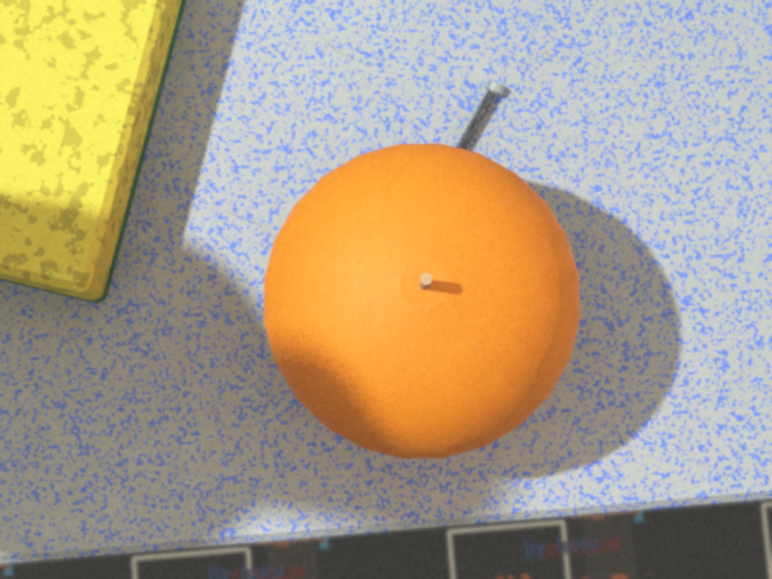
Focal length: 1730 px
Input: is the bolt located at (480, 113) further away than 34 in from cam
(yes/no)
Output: No.
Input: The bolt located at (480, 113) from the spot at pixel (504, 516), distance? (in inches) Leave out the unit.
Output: 4.1
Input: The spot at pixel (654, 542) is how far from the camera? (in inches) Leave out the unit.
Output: 49.6
